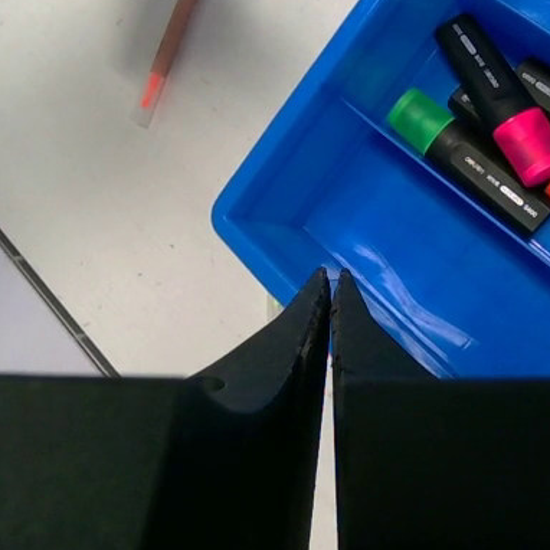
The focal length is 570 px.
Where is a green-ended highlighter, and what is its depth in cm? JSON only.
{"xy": [421, 123], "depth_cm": 31.3}
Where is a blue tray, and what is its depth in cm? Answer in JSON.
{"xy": [328, 192], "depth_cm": 34.7}
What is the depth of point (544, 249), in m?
0.299
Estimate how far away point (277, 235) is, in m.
0.313
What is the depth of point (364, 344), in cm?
9.4
